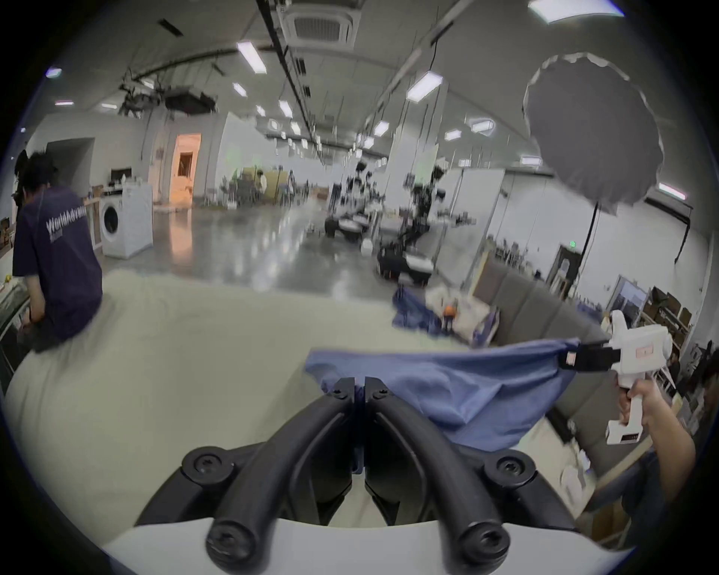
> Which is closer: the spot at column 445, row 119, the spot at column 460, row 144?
the spot at column 445, row 119
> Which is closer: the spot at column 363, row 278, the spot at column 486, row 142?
the spot at column 363, row 278
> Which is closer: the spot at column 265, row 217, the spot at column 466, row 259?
the spot at column 466, row 259
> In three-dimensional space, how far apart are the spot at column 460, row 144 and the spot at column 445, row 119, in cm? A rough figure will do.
128 cm
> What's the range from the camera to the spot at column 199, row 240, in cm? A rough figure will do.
258 cm
